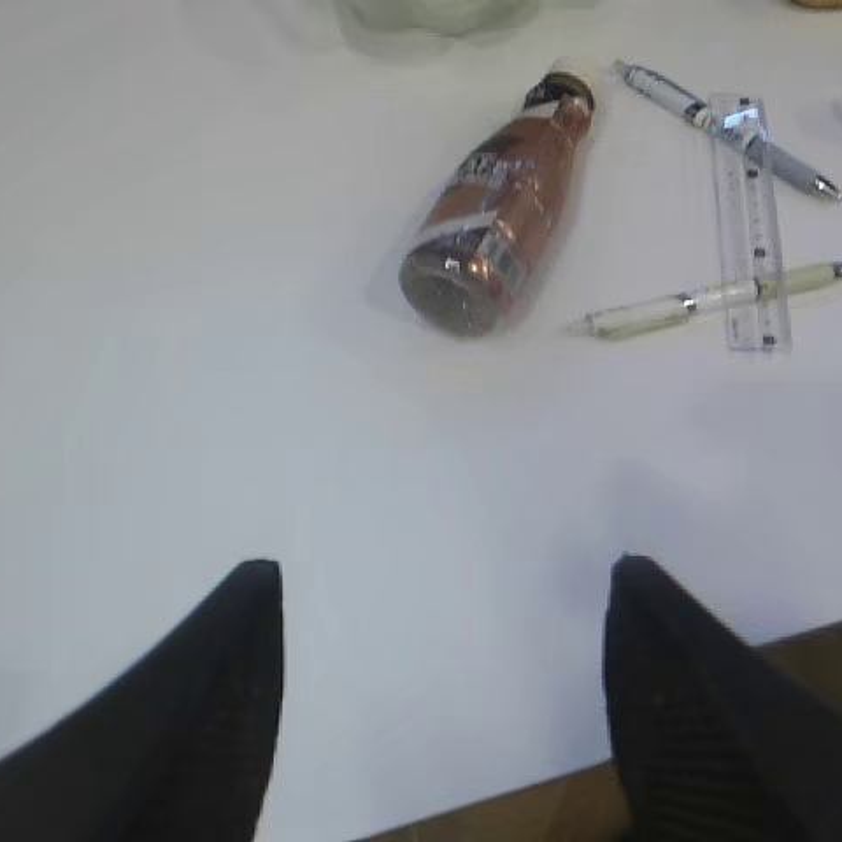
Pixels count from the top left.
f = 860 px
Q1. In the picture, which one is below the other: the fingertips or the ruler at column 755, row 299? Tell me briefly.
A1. In the picture, the fingertips are below the ruler at column 755, row 299.

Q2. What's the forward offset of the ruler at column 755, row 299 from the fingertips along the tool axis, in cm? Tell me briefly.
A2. Around 31.8 centimetres to go.

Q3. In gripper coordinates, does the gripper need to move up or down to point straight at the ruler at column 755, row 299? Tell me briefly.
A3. It's down.

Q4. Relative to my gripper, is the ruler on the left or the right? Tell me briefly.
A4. The ruler? right.

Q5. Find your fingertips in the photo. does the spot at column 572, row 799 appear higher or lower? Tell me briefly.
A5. In the photo, the spot at column 572, row 799 appears lower than the fingertips.

